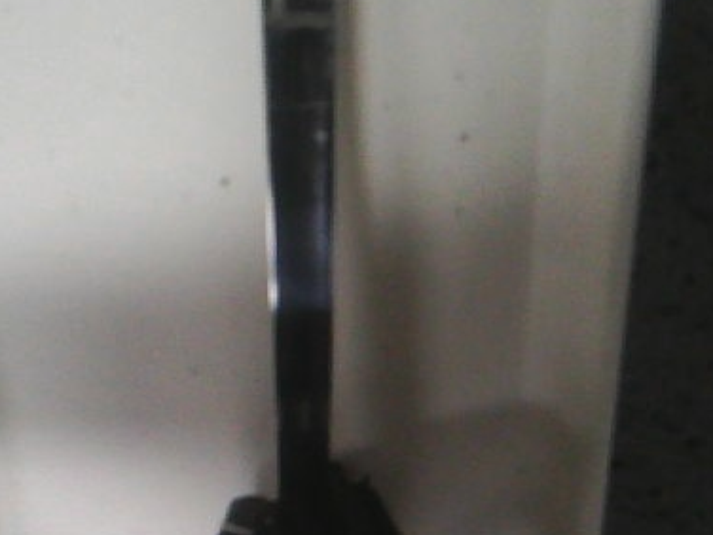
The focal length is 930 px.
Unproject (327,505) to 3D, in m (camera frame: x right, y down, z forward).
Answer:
(-0.004, 0.031, 0.119)

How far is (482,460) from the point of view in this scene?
0.123 m

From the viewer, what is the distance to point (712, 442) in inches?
4.82

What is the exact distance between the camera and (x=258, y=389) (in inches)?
4.82

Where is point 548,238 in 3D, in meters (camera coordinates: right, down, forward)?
(0.023, -0.003, 0.114)

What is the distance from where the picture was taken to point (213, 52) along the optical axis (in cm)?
11.0

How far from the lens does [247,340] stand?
0.395ft

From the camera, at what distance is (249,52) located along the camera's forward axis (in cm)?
11.0

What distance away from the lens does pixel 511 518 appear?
12.6cm

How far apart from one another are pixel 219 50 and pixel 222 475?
0.185ft

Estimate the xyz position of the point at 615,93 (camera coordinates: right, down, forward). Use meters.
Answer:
(0.029, -0.019, 0.109)

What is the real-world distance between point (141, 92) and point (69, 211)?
18mm

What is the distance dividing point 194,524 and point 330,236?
0.154 ft

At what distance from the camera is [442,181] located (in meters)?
0.113

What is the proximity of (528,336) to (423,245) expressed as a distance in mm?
18

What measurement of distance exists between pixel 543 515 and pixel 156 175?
68 millimetres

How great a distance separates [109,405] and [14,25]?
0.163 feet

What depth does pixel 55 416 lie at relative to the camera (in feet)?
0.411
